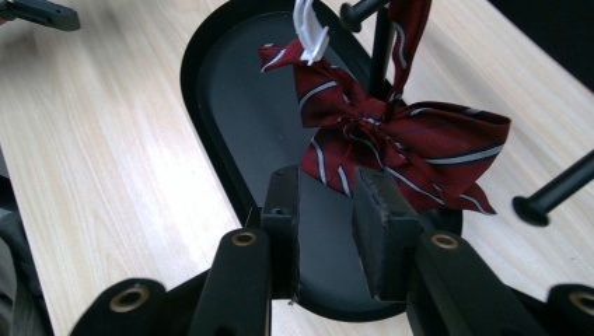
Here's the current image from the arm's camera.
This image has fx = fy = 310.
1. Please tell me the depth of the black oval tray at 231,105 as seen from the camera. Answer in mm.
About 291mm.
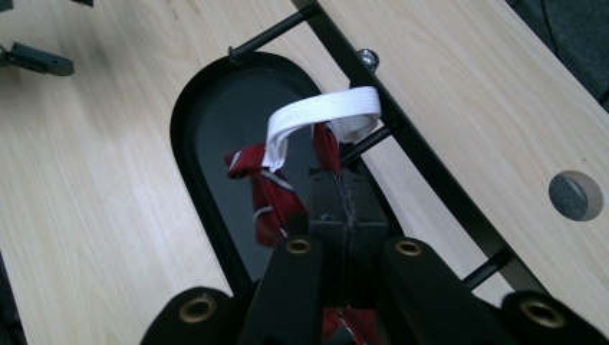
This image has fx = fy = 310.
2. Please tell me the depth of pixel 404,266 as seen from the camera. Answer in mm.
About 65mm.
